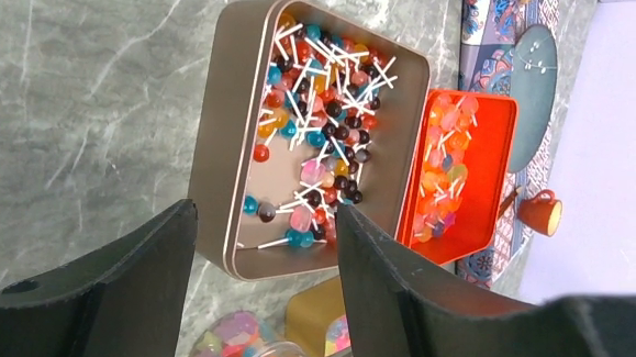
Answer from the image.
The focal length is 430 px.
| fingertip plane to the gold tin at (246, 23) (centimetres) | 15.2 |
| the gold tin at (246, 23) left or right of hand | left |
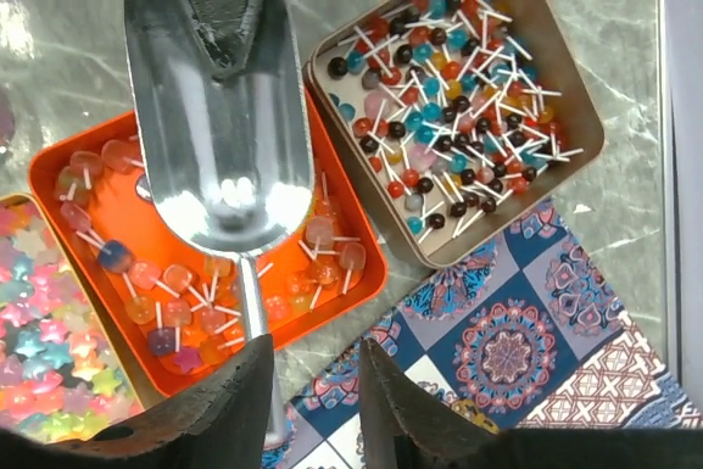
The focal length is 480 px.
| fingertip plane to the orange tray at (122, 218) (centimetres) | 18.3 |
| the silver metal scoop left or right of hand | left |
